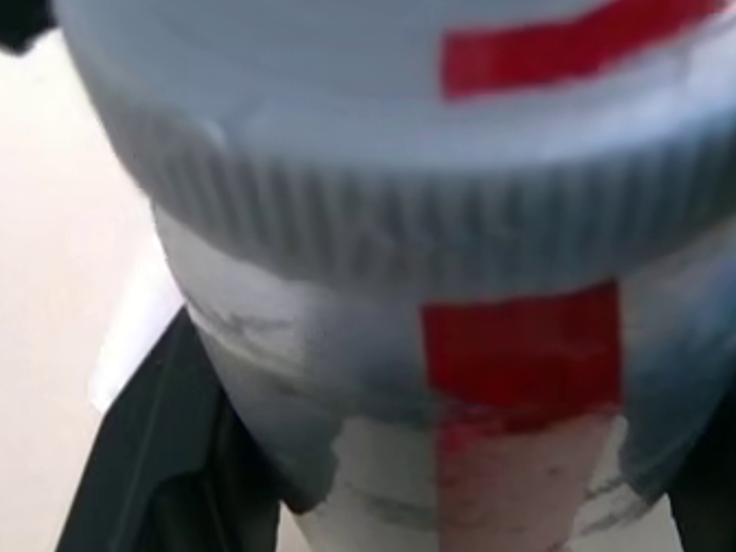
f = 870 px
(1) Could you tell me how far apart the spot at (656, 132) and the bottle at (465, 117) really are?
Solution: 0.011 meters.
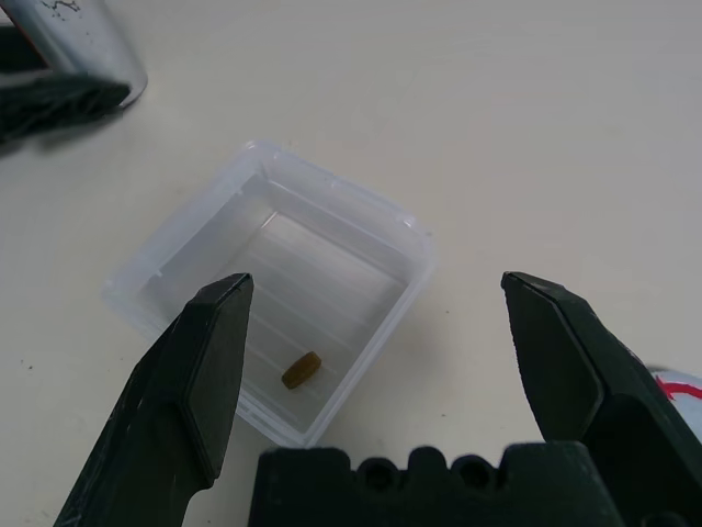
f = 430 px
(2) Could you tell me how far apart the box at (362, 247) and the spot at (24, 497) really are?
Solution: 0.199 meters.
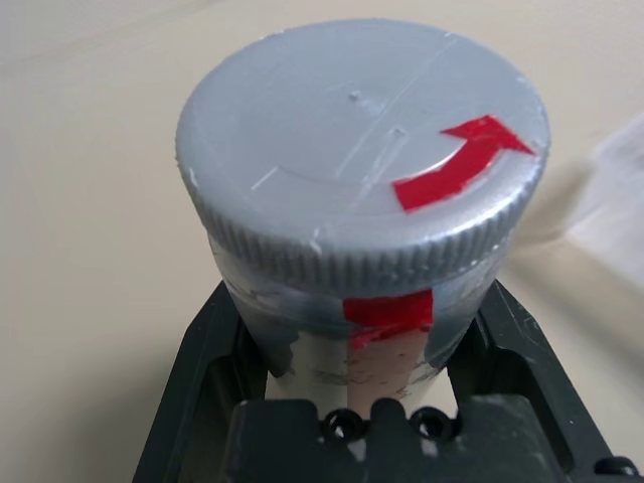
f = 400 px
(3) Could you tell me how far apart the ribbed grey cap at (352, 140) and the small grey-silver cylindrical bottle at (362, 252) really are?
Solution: 0.018 meters.
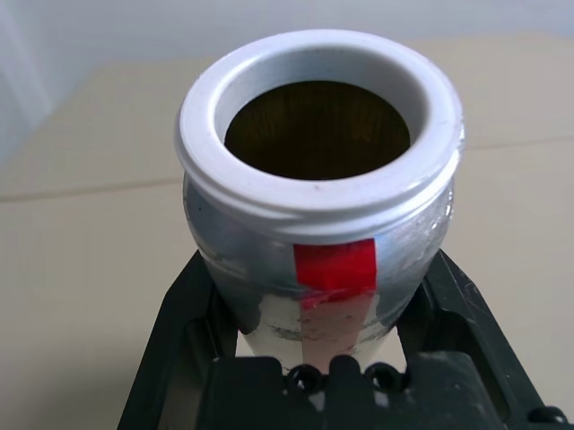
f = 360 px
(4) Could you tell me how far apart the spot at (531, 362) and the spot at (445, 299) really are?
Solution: 0.234 meters.
